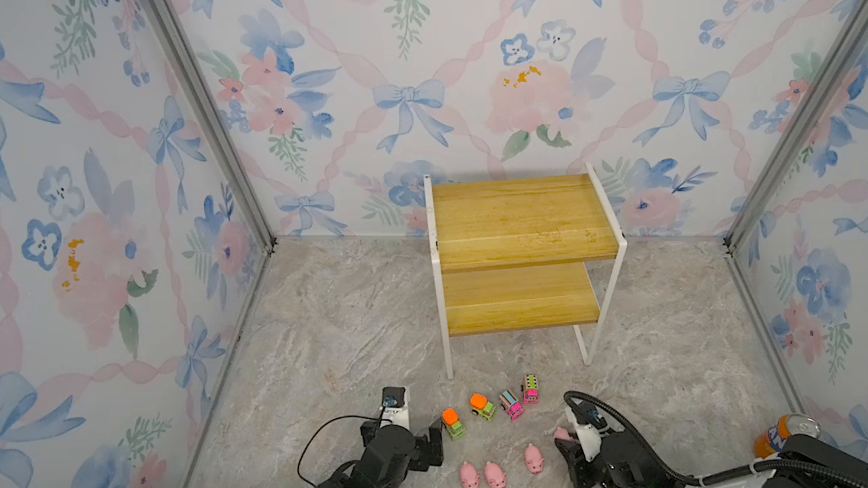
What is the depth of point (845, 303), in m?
0.90
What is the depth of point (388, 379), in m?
0.98
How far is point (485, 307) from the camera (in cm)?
90.0
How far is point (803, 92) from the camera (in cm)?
95.5
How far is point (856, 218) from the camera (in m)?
0.88
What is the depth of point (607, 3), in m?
0.84
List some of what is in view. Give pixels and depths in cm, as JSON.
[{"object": "wooden two-tier shelf white frame", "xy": [503, 246], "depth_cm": 76.1}, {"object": "pink toy truck blue top", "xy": [508, 400], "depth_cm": 92.2}, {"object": "pink toy truck green top", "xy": [532, 392], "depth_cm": 93.3}]
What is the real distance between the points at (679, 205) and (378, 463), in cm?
93.3
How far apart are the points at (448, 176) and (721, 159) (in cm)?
60.7
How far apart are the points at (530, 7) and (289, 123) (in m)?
0.53
